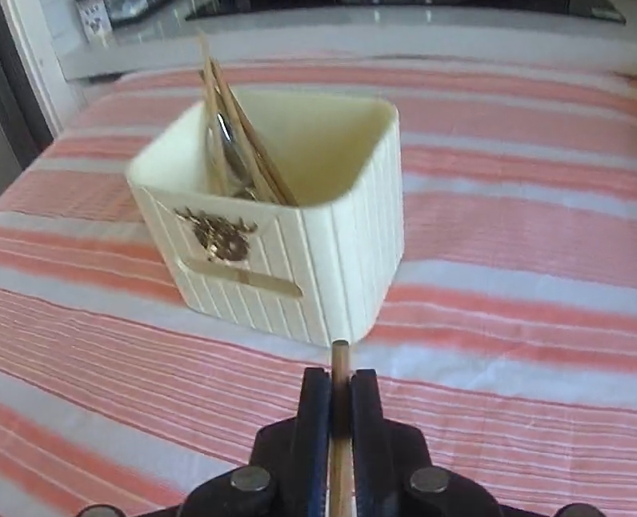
camera-nearest of point (x=78, y=6) and point (x=390, y=38) = point (x=390, y=38)
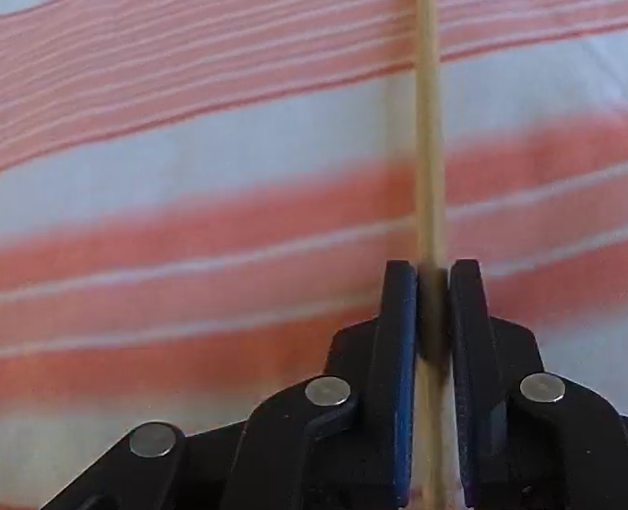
camera-nearest of point (x=504, y=375) and point (x=518, y=226) = point (x=504, y=375)
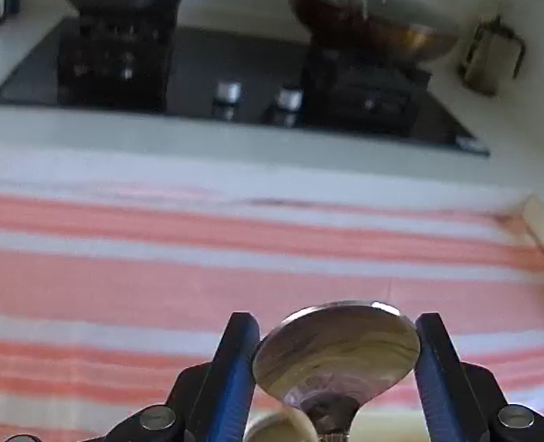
camera-nearest of point (x=314, y=0) and point (x=447, y=66) = point (x=314, y=0)
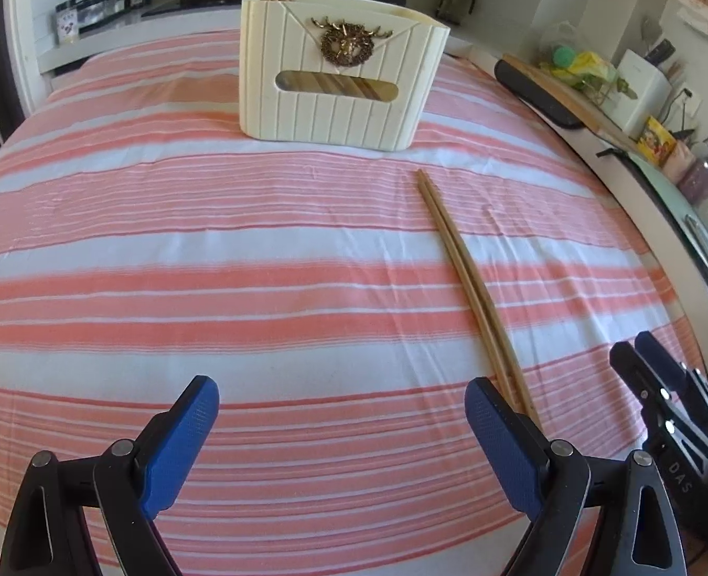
camera-nearest of point (x=535, y=310) and point (x=474, y=117) = point (x=535, y=310)
